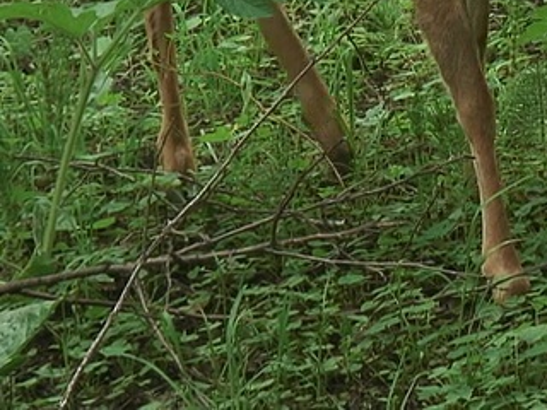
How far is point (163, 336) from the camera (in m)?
10.594
